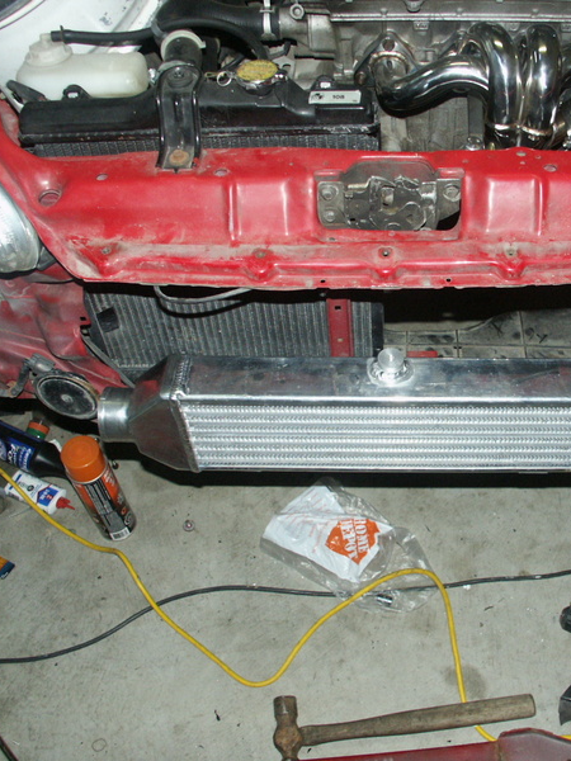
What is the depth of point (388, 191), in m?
0.84
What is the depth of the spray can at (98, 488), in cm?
131.2
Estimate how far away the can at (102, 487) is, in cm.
131.2
